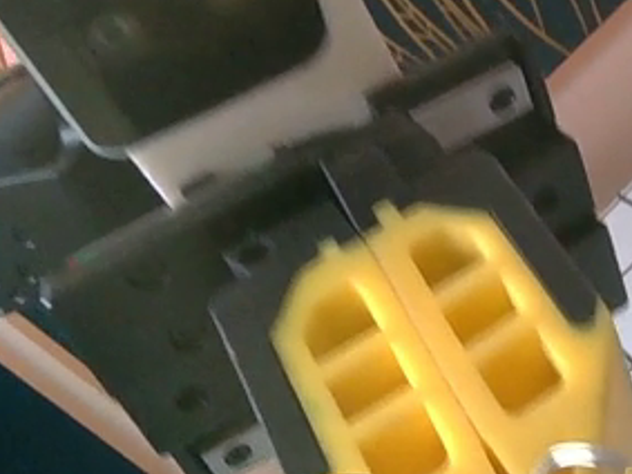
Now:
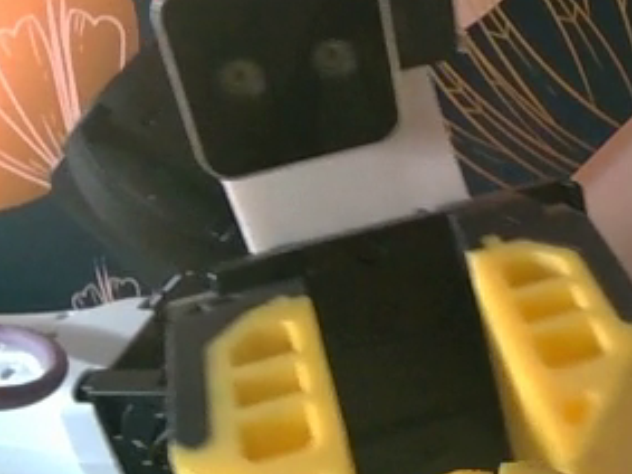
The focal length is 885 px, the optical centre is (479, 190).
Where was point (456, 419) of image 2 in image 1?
hidden
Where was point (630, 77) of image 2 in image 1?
[580, 4]
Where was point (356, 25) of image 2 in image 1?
moved
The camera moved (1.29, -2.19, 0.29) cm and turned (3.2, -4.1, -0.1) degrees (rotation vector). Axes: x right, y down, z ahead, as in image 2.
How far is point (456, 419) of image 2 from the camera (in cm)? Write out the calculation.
In image 1: hidden, so can't triangulate
Depth ~ 19.4 cm
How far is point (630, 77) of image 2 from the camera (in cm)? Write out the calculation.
In image 1: (580, 4)
Lens distortion: small
Corrected for the turn = (580, 4) rotated by (-3.2, 4.1, 0.1) degrees = (644, 54)
Parallax in y = 54 - 77 = -23 px
Pixels from centre = 54 - 190 = -136 px
Depth = (focal length * move down - pixels from centre * move ahead) / parallax = (885 * (-2.19) - (-136) * 0.29) / (-23) = (-1938.15 - (-39.44)) / (-23) = -1898.71 / (-23) = 82.6 cm
